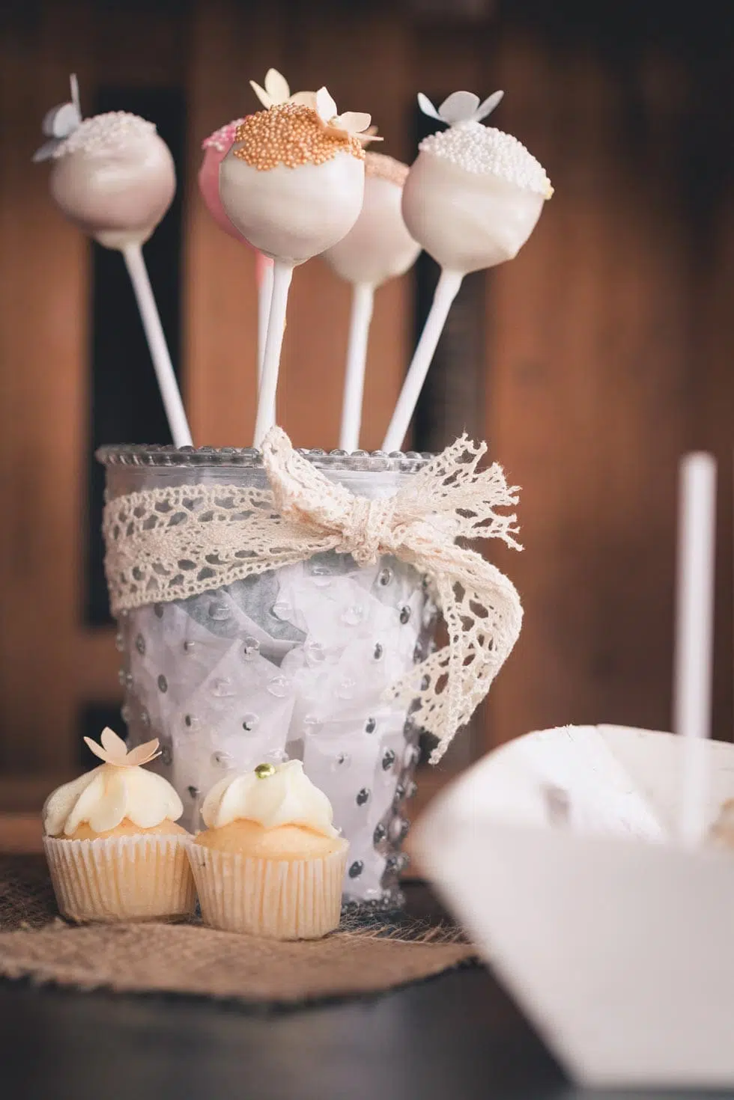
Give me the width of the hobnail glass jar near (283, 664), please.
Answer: 0.095 m
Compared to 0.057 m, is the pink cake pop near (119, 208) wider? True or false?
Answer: false
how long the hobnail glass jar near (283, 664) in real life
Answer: 0.144 m
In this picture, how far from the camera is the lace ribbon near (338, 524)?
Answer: 0.525 m
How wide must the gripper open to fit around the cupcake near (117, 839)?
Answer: 0.038 m
